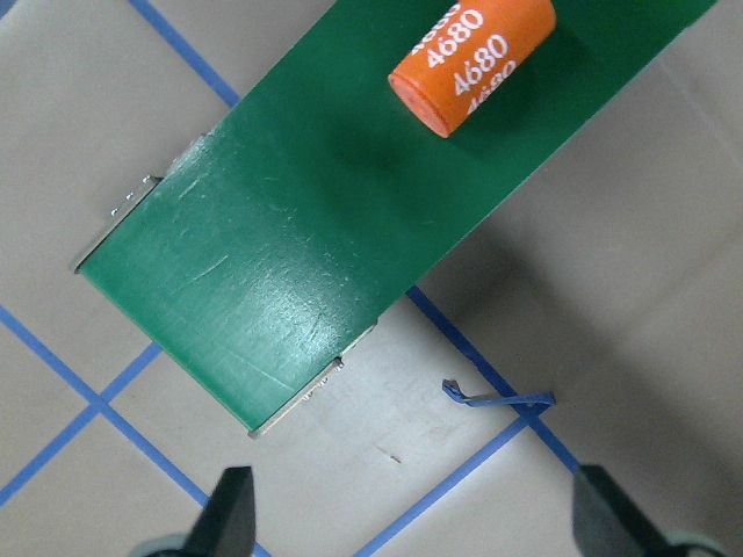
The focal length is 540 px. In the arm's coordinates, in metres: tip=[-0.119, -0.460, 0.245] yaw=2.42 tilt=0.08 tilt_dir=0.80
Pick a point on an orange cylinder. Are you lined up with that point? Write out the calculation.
Orange cylinder: at (481, 40)
Going straight down, the gripper lands at: (392, 295)
Gap right in the image ≈ 0.040 m
Gap up in the image ≈ 0.155 m
Image right, in the arm's axes = (cos(yaw), sin(yaw)) = (cos(2.42), sin(2.42)) = (-0.751, 0.661)
Image up, in the arm's axes = (-sin(yaw), cos(yaw)) = (-0.661, -0.751)
Move = gap right · image right + gap up · image up = 0.040 · (-0.751, 0.661) + 0.155 · (-0.661, -0.751) = (-0.132, -0.090) m
Goal = tip + move = (-0.119, -0.460) + (-0.132, -0.090) = (-0.251, -0.550) m
Distance to move = √((-0.132)² + (-0.090)²) = 0.160 m
Lined up (within 0.02 m)? 0.160 ≥ 0.02, so no
